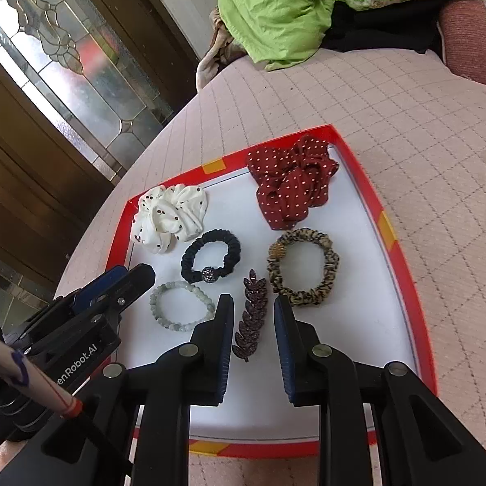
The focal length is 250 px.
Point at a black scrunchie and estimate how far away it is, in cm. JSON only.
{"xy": [209, 275], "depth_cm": 19.9}
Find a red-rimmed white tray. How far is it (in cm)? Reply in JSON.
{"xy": [372, 317], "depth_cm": 14.6}
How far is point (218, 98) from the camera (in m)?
0.434
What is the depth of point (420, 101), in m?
0.240
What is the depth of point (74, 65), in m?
0.485
